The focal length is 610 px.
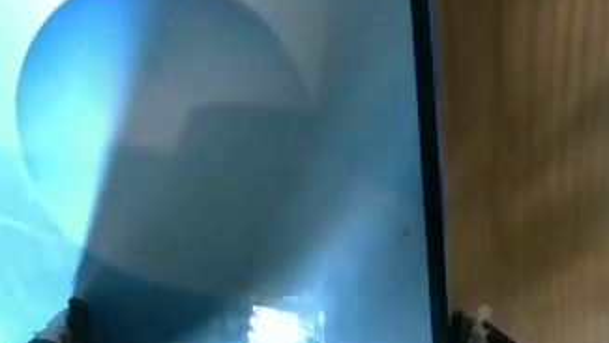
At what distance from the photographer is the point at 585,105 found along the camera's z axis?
240mm

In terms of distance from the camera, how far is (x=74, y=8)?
0.084 m

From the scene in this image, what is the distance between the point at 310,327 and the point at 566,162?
0.206 meters

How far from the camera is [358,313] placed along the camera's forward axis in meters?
0.094

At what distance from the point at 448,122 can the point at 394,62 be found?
0.149m

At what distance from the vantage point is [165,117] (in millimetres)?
86

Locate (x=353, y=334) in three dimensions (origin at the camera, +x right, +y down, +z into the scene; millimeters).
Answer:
(7, 25, 95)

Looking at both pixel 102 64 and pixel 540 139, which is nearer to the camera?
pixel 102 64

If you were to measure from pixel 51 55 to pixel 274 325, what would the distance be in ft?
0.172

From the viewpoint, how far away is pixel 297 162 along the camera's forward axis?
87 mm

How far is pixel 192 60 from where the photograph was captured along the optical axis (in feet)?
0.276

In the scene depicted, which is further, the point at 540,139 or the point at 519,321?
the point at 519,321

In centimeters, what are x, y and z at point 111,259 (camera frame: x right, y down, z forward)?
(-3.0, 1.4, 9.3)

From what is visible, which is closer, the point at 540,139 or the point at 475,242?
the point at 540,139

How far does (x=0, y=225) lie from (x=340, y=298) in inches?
2.17

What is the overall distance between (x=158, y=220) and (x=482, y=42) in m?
0.144

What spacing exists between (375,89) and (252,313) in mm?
39

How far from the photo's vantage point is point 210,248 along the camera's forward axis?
0.092 m

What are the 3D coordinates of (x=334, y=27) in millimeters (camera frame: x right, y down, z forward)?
(4, -19, 82)

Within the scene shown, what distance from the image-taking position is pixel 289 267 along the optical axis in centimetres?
9.2

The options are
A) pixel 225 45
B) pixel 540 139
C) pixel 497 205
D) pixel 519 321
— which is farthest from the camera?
pixel 519 321

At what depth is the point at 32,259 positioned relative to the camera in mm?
96

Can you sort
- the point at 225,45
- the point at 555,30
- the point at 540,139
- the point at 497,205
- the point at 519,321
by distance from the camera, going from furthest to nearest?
the point at 519,321 → the point at 497,205 → the point at 540,139 → the point at 555,30 → the point at 225,45
